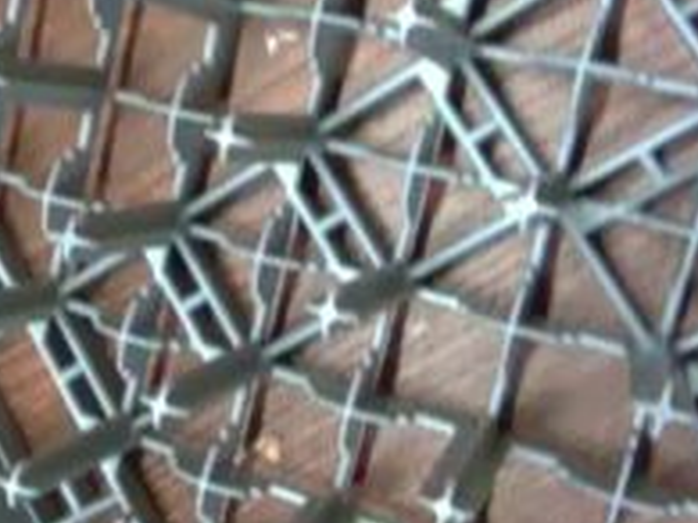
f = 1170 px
- distance from camera to pixel [588, 492]: 36.4 cm
- distance from camera to pixel [51, 195]: 39.8 cm
- distance from camera to pixel [495, 352]: 36.9 cm
- distance from camera to pixel [356, 367]: 38.0 cm
- distance from camera to pixel [191, 173]: 38.5 cm
- distance from camera to pixel [456, 77]: 36.1 cm
- 3D dist pixel [51, 195] to pixel [374, 5]: 12.6 cm
